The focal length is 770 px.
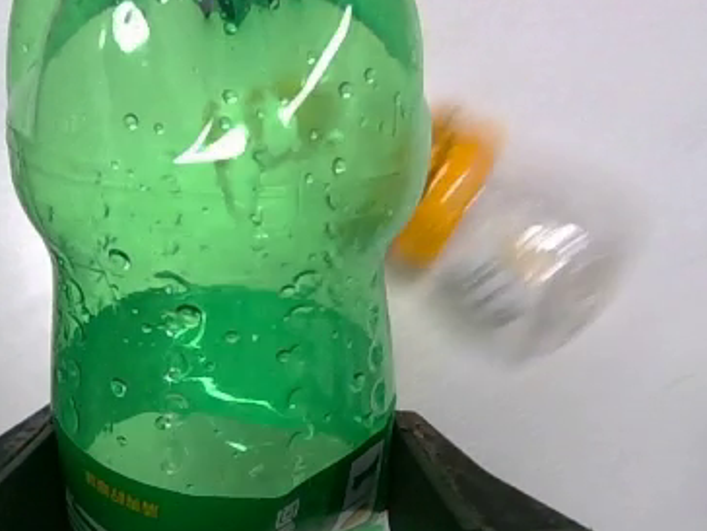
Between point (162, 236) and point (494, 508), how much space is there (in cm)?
5.4

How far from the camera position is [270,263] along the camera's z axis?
0.102 metres

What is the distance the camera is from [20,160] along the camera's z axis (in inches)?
4.04

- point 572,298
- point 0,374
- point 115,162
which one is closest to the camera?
point 115,162

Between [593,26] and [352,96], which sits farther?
[593,26]

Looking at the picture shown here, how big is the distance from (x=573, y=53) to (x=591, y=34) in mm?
10

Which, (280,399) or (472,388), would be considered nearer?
(280,399)

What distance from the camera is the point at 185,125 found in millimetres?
95

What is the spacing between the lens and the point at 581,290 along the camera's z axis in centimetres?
31.4

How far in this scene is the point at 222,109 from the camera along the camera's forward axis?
9.5cm

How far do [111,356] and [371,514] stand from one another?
0.056 metres

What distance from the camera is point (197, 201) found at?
3.82 inches

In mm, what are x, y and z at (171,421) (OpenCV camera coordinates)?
(-25, 22, 103)

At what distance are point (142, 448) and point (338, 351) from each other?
0.103ft

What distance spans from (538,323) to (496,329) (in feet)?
0.056

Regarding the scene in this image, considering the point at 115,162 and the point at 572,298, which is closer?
the point at 115,162

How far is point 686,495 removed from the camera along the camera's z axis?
0.315m

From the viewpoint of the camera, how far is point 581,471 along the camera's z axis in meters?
0.310

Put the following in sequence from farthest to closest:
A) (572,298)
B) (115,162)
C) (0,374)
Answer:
(572,298) → (0,374) → (115,162)

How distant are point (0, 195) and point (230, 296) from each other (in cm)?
22.6

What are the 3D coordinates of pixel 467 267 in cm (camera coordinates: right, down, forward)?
(4.4, 0.1, 30.9)

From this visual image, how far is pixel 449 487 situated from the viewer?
0.102 metres

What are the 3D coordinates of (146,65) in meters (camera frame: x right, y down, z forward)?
(-0.025, -0.024, 0.093)
